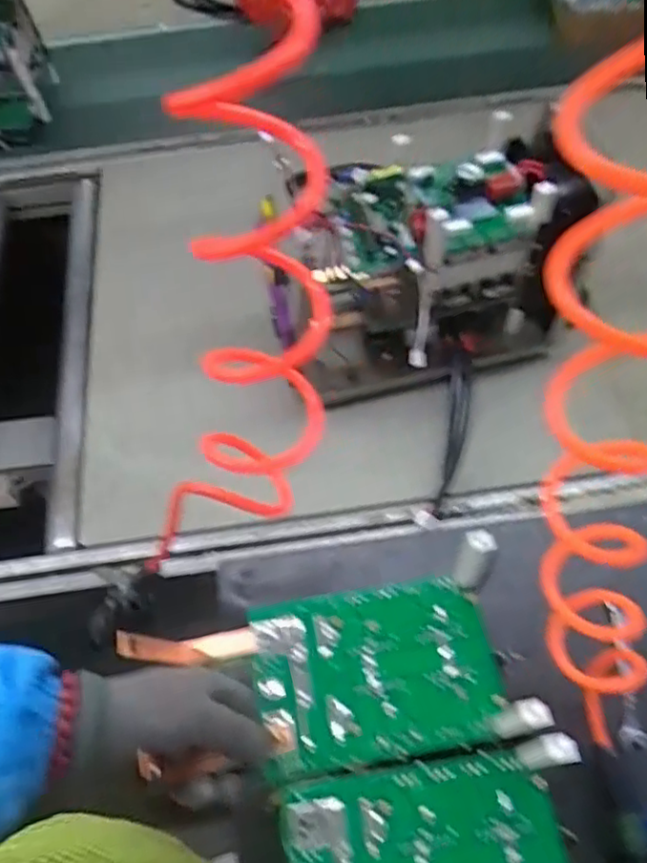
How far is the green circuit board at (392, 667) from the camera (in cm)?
44.8
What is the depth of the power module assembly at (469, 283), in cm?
65.8
